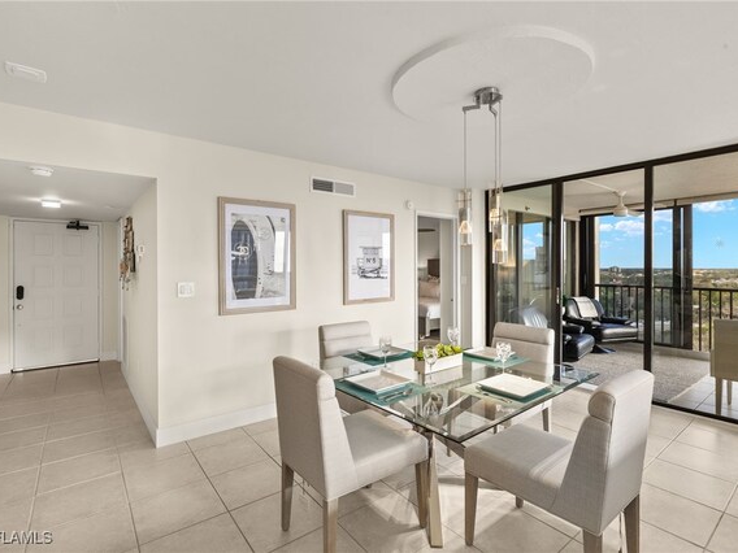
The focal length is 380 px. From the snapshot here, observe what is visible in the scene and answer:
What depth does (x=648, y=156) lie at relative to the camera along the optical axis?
3.55 metres

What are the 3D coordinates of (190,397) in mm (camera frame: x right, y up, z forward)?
(-1476, -1007, 3211)

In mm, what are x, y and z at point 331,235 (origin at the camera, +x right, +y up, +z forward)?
(-379, 422, 3968)

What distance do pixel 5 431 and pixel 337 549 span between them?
325 centimetres

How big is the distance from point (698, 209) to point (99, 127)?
513 cm

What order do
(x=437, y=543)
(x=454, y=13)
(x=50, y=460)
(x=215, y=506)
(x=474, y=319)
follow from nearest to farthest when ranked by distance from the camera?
(x=454, y=13), (x=437, y=543), (x=215, y=506), (x=50, y=460), (x=474, y=319)

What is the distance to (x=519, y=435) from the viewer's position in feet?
6.54

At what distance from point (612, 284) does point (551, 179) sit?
1.65 metres

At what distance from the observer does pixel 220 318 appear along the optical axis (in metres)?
3.34

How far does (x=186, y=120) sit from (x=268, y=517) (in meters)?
2.65

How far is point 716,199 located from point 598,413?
335cm

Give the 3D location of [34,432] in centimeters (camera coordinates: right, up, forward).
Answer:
(-283, -133, 332)

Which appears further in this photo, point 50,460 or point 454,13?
point 50,460

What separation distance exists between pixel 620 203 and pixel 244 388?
458cm

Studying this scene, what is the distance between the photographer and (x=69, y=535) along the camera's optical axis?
2069mm

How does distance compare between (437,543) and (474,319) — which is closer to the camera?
(437,543)

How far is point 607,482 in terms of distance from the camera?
1.44 metres

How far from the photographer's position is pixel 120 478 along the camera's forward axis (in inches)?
103

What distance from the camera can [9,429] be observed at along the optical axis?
339 centimetres

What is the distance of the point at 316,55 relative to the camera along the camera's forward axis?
75.7 inches

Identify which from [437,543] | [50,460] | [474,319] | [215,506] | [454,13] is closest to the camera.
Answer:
[454,13]

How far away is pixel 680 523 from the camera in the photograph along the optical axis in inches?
80.2

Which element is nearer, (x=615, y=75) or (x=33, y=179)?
(x=615, y=75)
